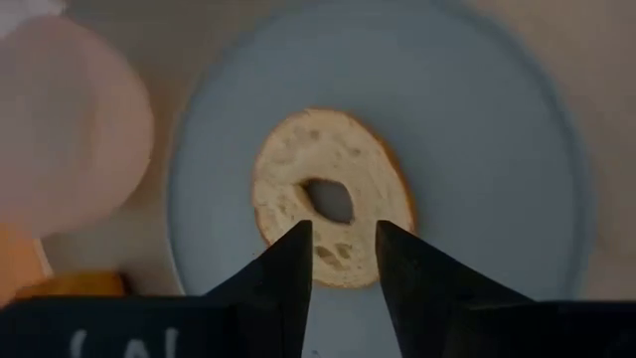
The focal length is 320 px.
What's the lateral misalignment of the bagel at [330, 194] relative to the jaws?
Answer: Looks like 4 millimeters to the left.
Along the viewing direction, how far away is the bagel at [330, 194]?
Answer: I'd estimate 200 millimeters.
